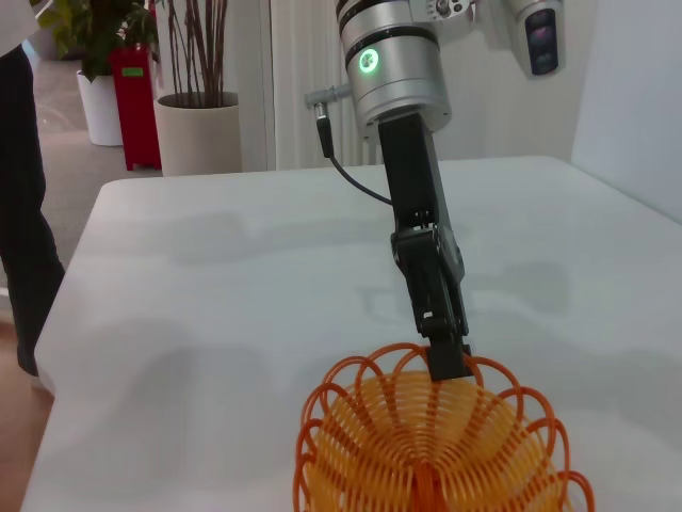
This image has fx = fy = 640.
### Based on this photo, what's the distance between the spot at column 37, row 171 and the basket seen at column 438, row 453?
1.235 meters.

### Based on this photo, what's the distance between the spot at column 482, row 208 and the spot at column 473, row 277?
0.179 meters.

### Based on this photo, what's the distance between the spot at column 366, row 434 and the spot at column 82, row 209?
2.417 meters.

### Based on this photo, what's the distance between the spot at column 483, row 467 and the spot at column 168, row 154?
2.339 meters.

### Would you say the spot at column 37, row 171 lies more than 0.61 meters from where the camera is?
Yes.

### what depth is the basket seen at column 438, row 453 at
0.339 meters.

